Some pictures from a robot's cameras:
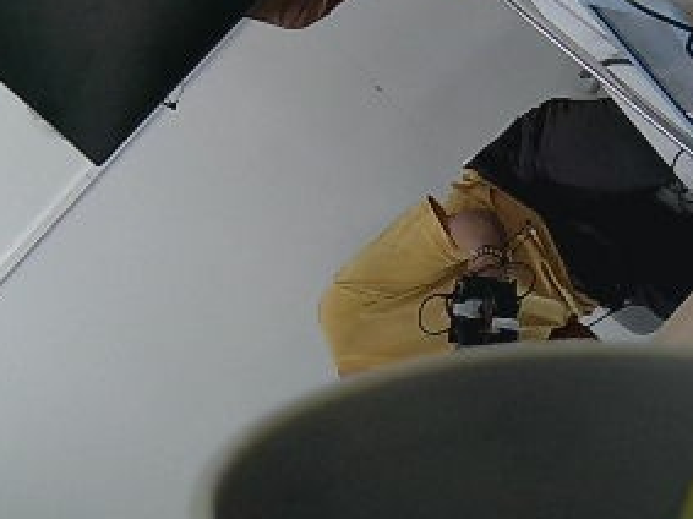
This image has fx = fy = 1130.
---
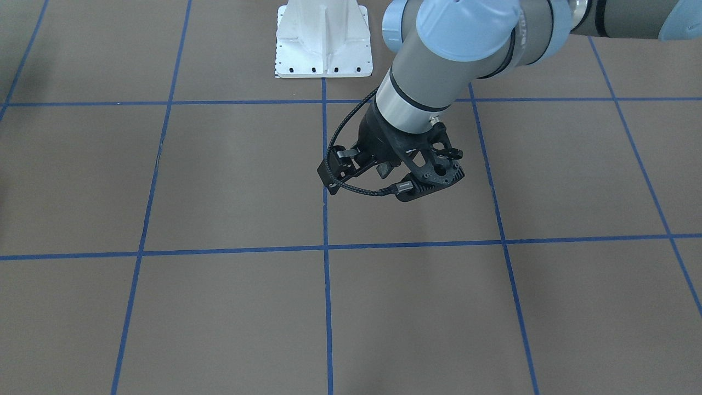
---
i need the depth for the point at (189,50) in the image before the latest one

~0.74 meters

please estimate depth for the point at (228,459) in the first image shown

~0.14 meters

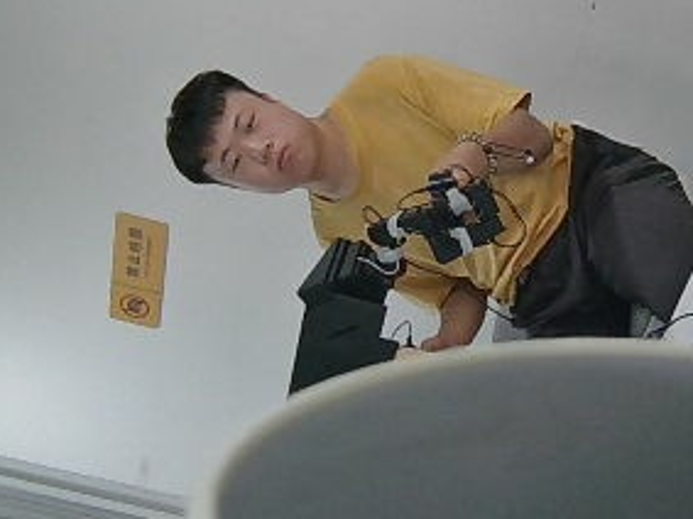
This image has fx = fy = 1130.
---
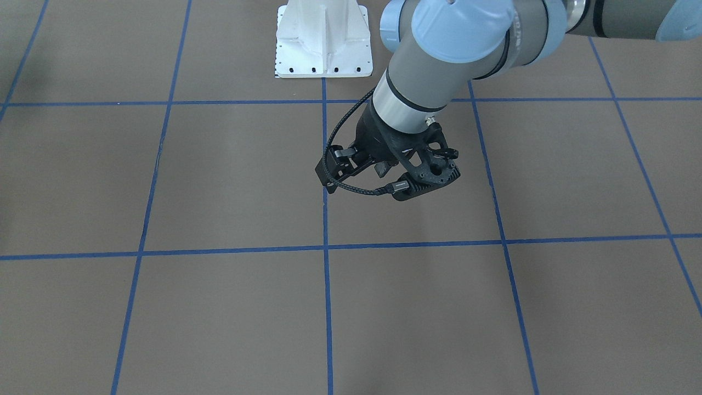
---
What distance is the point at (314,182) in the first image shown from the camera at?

~2.83 meters

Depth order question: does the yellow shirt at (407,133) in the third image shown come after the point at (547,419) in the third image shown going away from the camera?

Yes

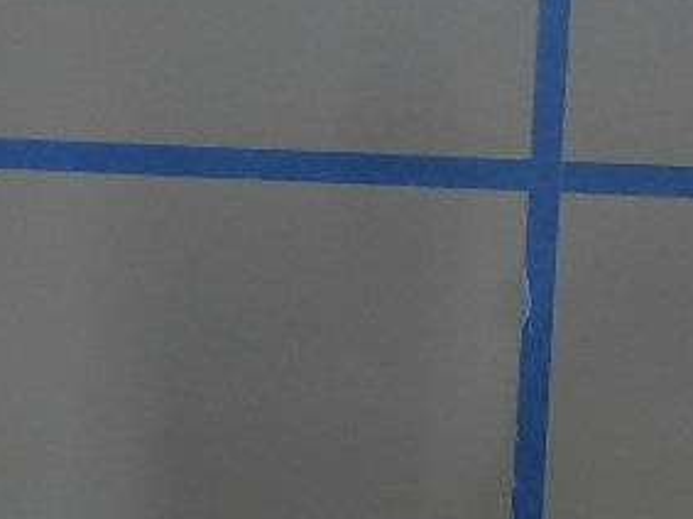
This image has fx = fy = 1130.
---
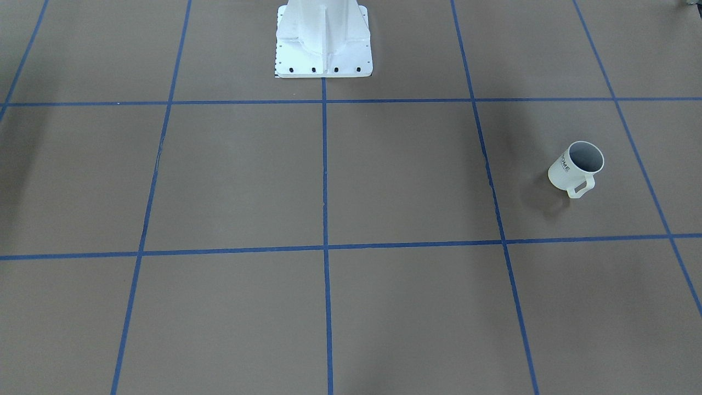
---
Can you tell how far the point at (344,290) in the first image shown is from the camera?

~2.14 meters

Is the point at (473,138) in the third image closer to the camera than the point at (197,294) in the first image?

Yes

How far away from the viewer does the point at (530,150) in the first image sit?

~2.02 meters

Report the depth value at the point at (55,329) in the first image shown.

~2.81 meters

